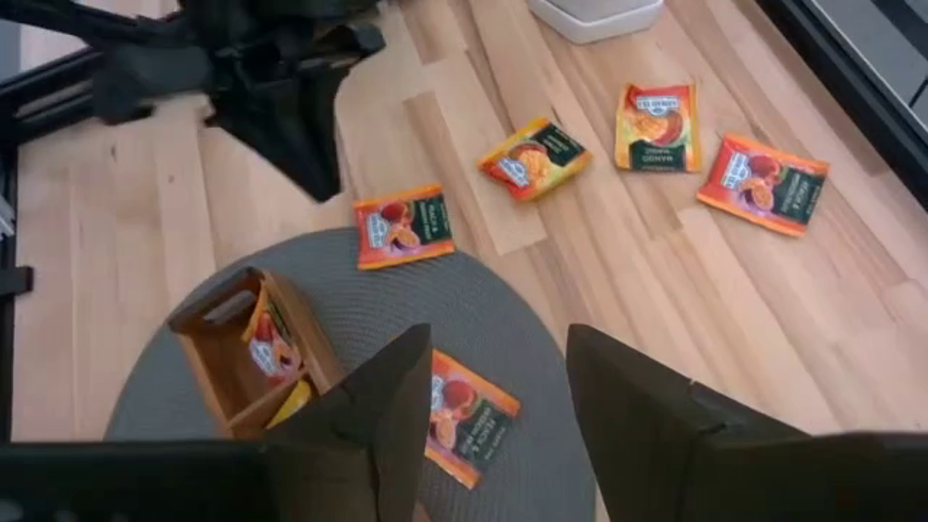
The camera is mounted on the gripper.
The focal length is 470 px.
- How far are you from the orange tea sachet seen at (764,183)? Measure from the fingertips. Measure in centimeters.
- ~33.5 centimeters
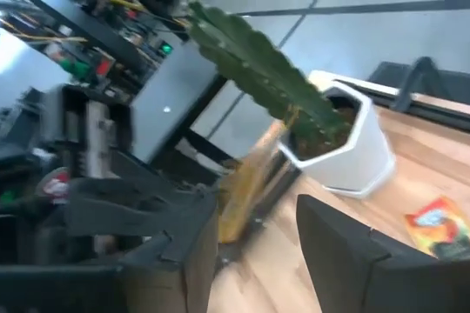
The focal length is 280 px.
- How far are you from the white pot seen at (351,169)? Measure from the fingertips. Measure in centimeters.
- ~32.7 centimeters
